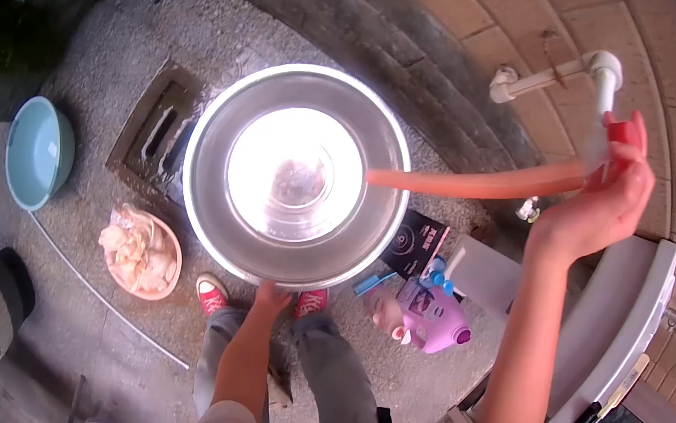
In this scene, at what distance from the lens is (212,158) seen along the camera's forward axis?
647 mm

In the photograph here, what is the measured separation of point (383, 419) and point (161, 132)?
3.073ft

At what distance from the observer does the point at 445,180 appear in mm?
313

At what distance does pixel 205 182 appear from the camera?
0.650 meters

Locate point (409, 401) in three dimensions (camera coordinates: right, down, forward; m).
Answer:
(0.354, 0.941, 1.124)

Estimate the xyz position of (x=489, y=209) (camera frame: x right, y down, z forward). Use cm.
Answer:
(57.9, -1.1, 95.3)

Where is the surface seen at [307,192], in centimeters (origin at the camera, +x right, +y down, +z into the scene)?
(-9.0, -5.6, 82.7)

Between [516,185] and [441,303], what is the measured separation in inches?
25.66

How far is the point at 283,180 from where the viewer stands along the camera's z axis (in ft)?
2.647

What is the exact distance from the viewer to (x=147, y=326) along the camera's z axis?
0.781 metres

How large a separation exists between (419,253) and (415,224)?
8.0cm

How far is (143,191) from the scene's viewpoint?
711 mm

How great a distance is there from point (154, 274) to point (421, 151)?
2.908 ft

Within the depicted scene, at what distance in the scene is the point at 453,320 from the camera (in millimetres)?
708

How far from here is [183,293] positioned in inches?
31.61

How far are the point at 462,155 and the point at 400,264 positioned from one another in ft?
1.213

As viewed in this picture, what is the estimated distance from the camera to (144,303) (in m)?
0.781
